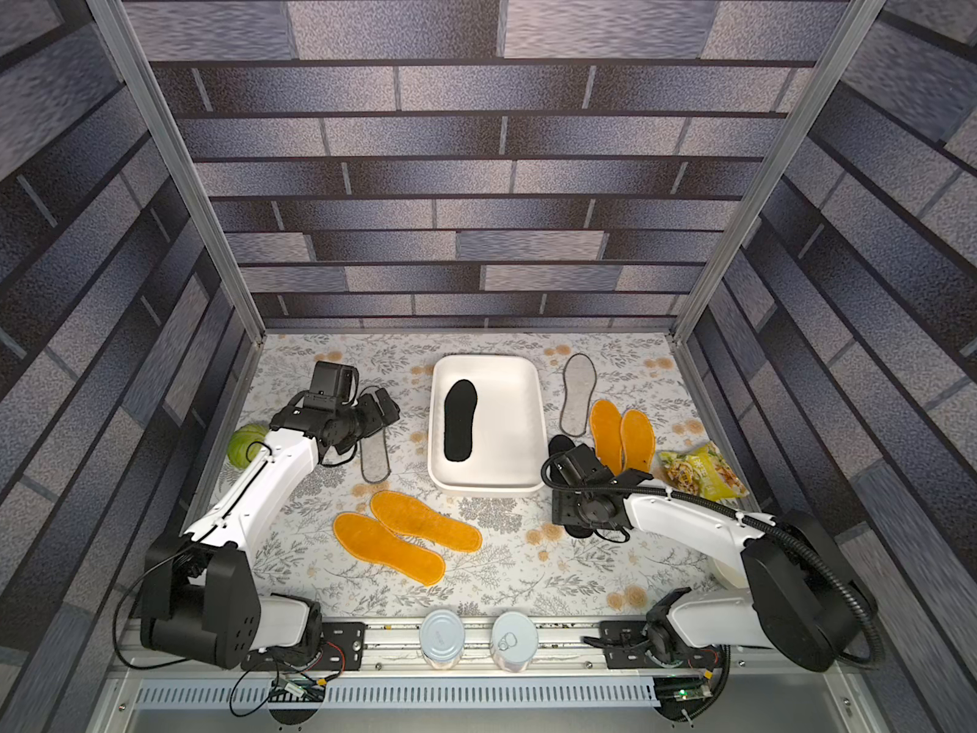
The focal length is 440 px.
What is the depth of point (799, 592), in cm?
43.2
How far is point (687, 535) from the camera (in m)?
0.548
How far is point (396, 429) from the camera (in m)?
1.039
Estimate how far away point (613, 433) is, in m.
1.018
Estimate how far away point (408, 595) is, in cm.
81.2
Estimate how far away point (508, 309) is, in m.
1.232
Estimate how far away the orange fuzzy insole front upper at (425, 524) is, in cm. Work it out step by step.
Edge pixels: (370, 502), (480, 545)
Real span ~ 23.8 cm
Span in pixels = sqrt((480 - 370)**2 + (545 - 502)**2) = 118 px
Depth = focal length * real span / span in pixels = 440 * 23.8 / 118 = 88.7 cm
